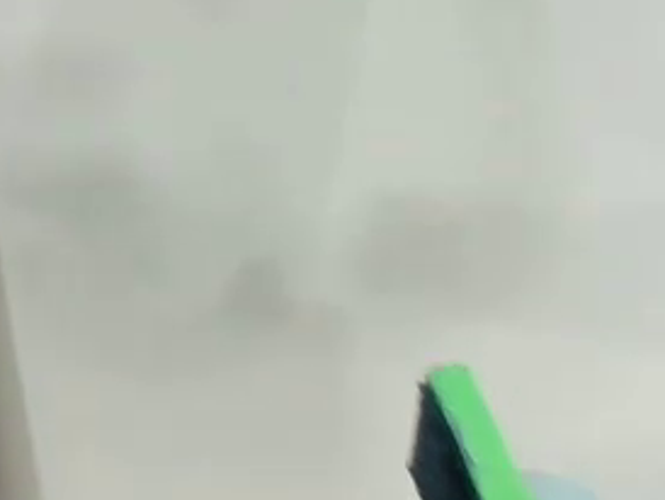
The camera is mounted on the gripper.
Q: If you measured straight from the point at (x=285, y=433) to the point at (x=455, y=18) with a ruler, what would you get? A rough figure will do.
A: 125 millimetres
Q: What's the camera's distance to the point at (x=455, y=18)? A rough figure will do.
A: 229 millimetres
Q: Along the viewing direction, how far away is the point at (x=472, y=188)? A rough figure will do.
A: 238 millimetres
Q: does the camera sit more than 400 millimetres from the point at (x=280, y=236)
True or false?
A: false
